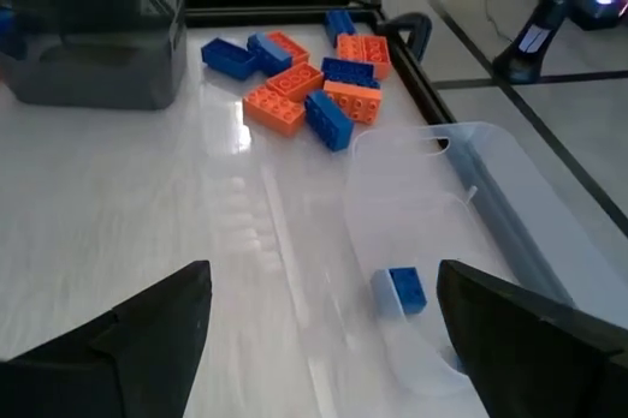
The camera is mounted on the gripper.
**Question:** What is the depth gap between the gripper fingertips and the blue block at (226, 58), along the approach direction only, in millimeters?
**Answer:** about 408 mm

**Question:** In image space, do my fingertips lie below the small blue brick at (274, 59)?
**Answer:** yes

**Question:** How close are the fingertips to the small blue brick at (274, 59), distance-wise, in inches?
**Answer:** about 15.9 in

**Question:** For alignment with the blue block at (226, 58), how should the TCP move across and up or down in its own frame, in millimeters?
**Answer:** left 77 mm, then up 69 mm

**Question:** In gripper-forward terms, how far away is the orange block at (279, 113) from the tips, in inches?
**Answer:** about 13.1 in

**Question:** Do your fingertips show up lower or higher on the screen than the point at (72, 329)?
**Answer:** higher

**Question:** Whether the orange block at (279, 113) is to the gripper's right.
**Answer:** no

